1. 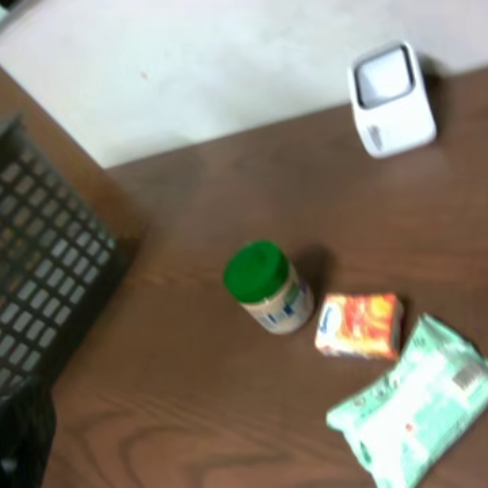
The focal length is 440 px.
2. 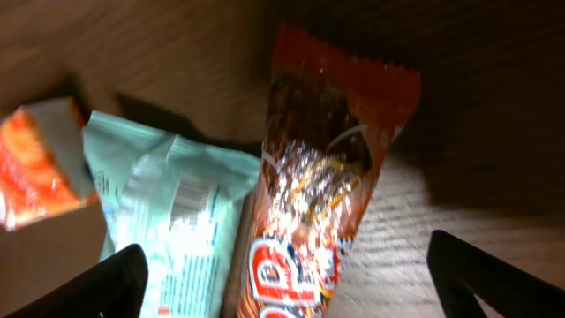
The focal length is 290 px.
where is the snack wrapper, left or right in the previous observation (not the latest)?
Right.
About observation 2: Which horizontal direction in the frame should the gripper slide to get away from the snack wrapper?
Right.
